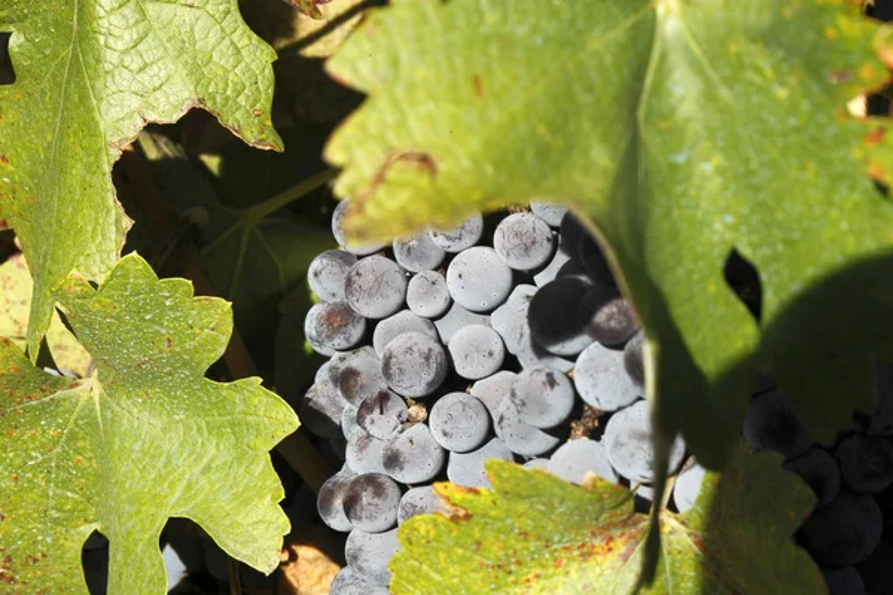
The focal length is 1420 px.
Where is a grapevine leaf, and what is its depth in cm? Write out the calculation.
Pixel: (238, 237)
Edges: (140, 140), (292, 287)
Size in the image = √((292 - 140)² + (287 - 140)²) = 211 px
Physical size ≈ 5.9 cm
Depth = focal length × physical size / size in the image = 1420 × 5.9 / 211 = 39.7 cm
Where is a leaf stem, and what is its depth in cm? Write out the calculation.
Pixel: (287, 195)
Edges: (243, 219), (340, 170)
Size in the image = √((340 - 243)² + (219 - 170)²) = 109 px
Physical size ≈ 3.0 cm
Depth = focal length × physical size / size in the image = 1420 × 3.0 / 109 = 39.1 cm
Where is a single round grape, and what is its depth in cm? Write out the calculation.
Pixel: (636, 444)
Edges: (615, 414), (654, 478)
Size in the image = √((654 - 615)² + (478 - 414)²) = 75 px
Physical size ≈ 1.5 cm
Depth = focal length × physical size / size in the image = 1420 × 1.5 / 75 = 28.4 cm
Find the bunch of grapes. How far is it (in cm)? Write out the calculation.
Pixel: (469, 371)
Edges: (332, 439), (618, 290)
Size in the image = √((618 - 332)² + (439 - 290)²) = 322 px
Physical size ≈ 7.1 cm
Depth = focal length × physical size / size in the image = 1420 × 7.1 / 322 = 31.3 cm
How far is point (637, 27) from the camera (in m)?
0.264
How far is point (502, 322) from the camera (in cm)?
31.3
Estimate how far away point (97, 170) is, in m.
0.323
